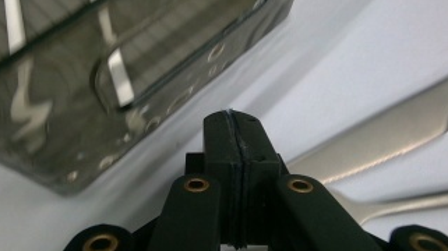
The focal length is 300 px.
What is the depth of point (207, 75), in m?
0.141
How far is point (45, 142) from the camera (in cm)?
8.7
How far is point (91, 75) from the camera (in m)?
0.083
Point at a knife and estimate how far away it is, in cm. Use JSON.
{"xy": [412, 122], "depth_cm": 13.9}
